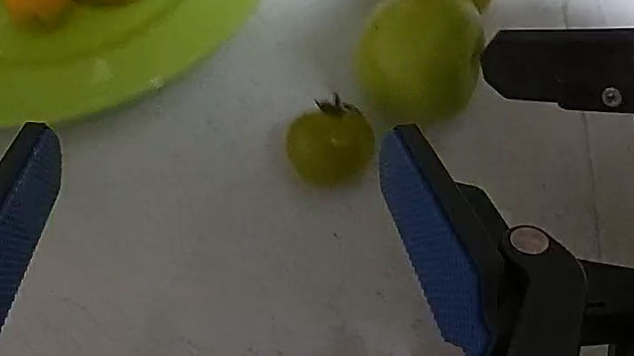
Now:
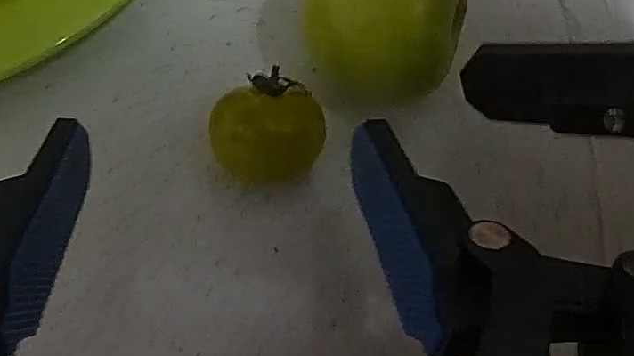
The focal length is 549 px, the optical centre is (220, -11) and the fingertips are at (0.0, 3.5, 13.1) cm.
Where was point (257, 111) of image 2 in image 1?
[323, 128]
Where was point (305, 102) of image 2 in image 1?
[360, 123]
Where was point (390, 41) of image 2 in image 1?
[424, 76]
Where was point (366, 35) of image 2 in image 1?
[406, 73]
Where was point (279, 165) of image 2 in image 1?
[339, 178]
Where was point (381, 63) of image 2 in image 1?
[418, 95]
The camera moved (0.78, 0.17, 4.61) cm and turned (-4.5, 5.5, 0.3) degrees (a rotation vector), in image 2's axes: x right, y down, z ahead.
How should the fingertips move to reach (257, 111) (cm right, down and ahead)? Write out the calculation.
In image 1: (323, 128)
Lens distortion: too large to triangulate
Depth by eye ≈ 13.2 cm
Right of the camera = (x − centre x) × depth / focal length = (257 − 220) × 13.2 / 549 = 0.9 cm
Down from the camera = (y − centre y) × depth / focal length = (111 − (-11)) × 13.2 / 549 = 2.9 cm
Offset = (right, down, depth) − fingertips = (0.9, 2.9, 13.2) − (0.0, 3.5, 13.1) = (0.9, -0.6, 0.1) cm
Between the fingers? yes
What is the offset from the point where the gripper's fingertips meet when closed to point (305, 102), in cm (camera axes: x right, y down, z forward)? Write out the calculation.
In image 1: (360, 123)
Lens distortion: too large to triangulate
Depth by eye ≈ 13.6 cm
Right of the camera = (x − centre x) × depth / focal length = (305 − 220) × 13.6 / 549 = 2.1 cm
Down from the camera = (y − centre y) × depth / focal length = (102 − (-11)) × 13.6 / 549 = 2.8 cm
Offset = (right, down, depth) − fingertips = (2.1, 2.8, 13.6) − (0.0, 3.5, 13.1) = (2.1, -0.7, 0.5) cm
Between the fingers? maybe
